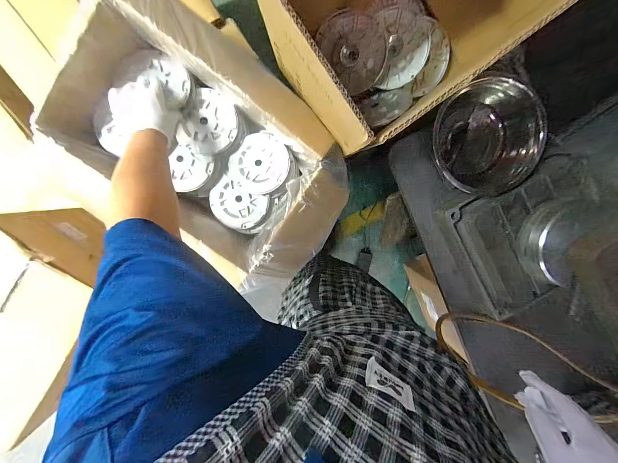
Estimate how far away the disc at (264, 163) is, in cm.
59.1
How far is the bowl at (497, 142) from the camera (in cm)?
55.7
